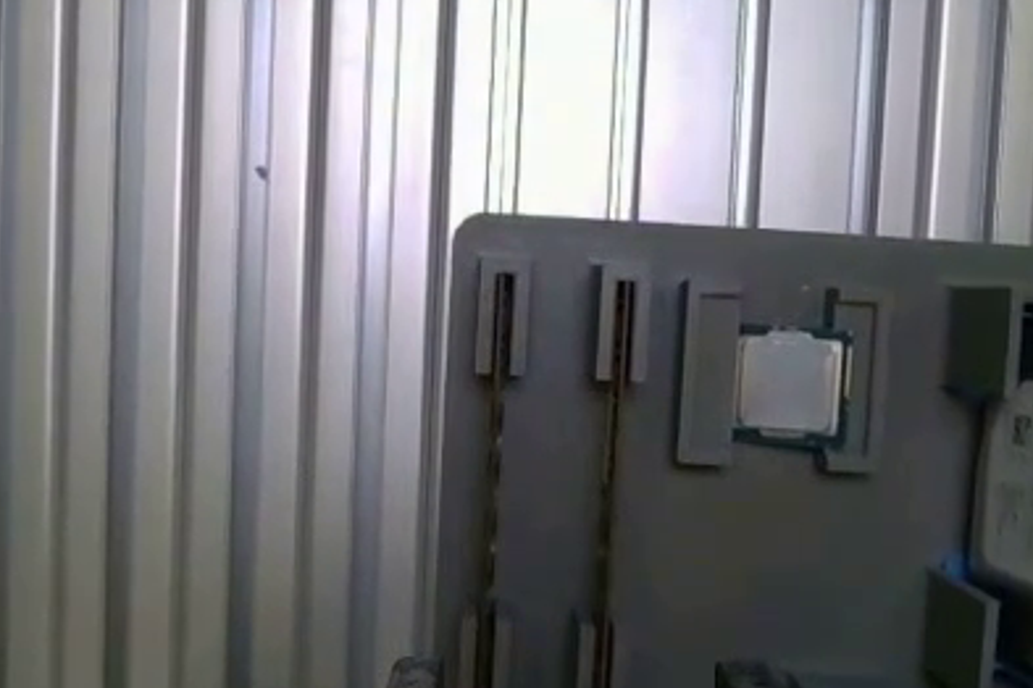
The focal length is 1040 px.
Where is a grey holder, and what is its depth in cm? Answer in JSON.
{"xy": [716, 594], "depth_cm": 33.5}
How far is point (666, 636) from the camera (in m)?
0.34
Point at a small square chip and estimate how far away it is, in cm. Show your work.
Position in the image: (792, 384)
Edges: (788, 440), (794, 330)
Apparent span = √((794 − 788)² + (440 − 330)²) = 110 px
Real span ≈ 3.5 cm
Distance from the camera = focal length × real span ÷ apparent span = 1040 × 3.5 ÷ 110 = 33.1 cm
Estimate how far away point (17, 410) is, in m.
0.33
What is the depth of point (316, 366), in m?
0.33
